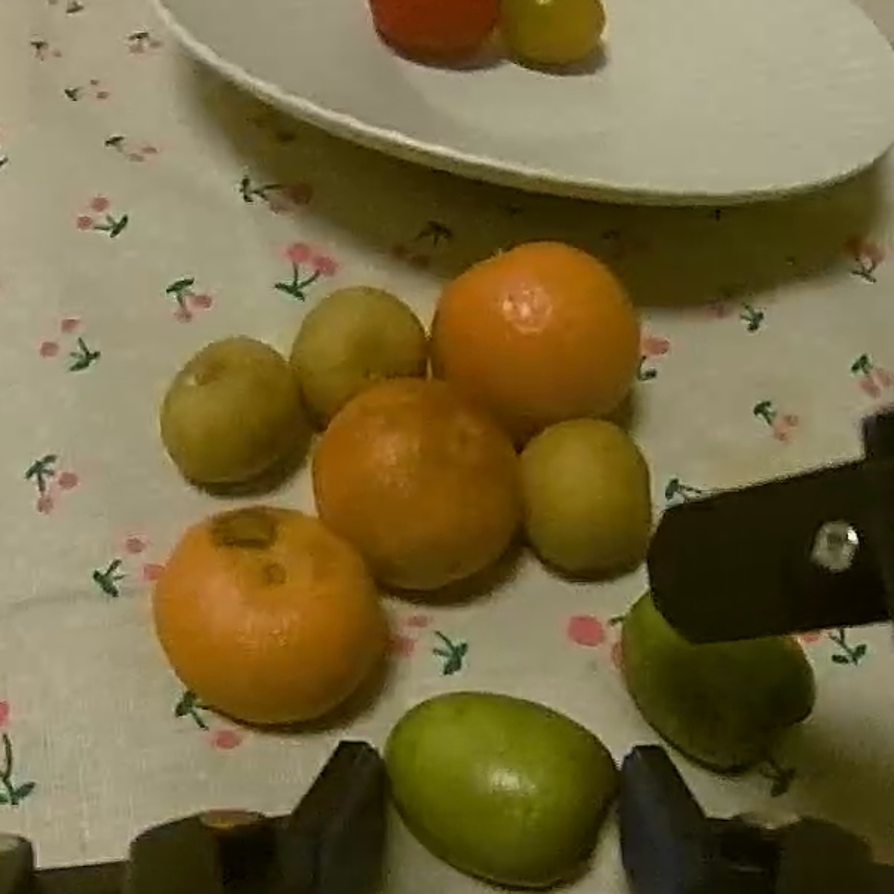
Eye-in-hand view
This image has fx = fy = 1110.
Prompt: Does the green fruit at (504,787) measure under 5.8 centimeters across? (yes/no)
Response: Yes

Prompt: Across the image, toward the green fruit at (504,787), which way does the white plate at (743,77) need to go? Left or right?
Response: Left

Prompt: Moving the green fruit at (504,787) toward the white plate at (743,77): up or down, as seen in the picture?
Response: Up

Prompt: Imagine someone sliding the white plate at (743,77) over to the yellow-green tomato at (554,24). Right or left, in the image?
Response: Left

